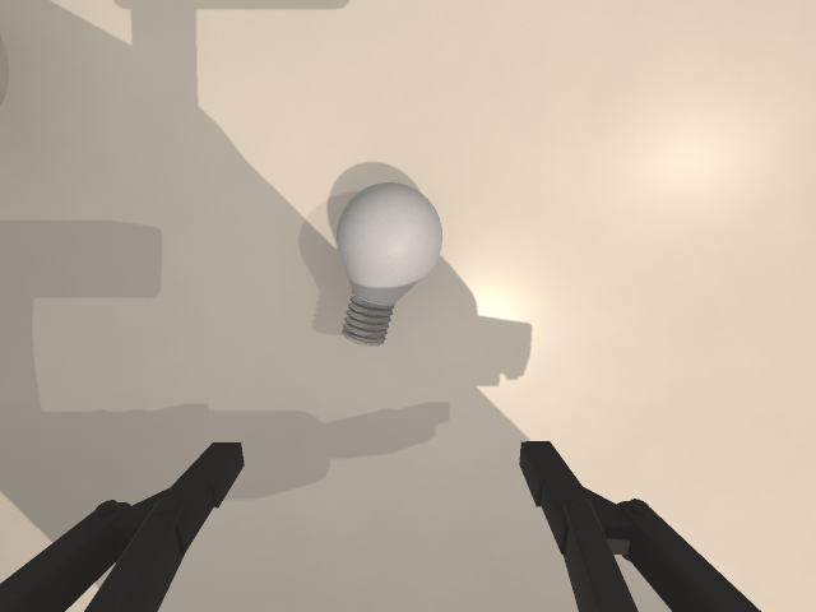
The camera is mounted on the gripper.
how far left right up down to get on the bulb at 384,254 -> 2 mm right; 67 mm up.
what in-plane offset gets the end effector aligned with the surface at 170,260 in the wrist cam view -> 88 mm left; 59 mm up.
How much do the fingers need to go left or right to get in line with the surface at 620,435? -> 105 mm right.
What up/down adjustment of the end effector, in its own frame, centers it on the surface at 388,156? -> 99 mm up.
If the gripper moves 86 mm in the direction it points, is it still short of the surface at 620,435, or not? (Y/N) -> N.
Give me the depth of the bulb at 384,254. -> 121 mm.
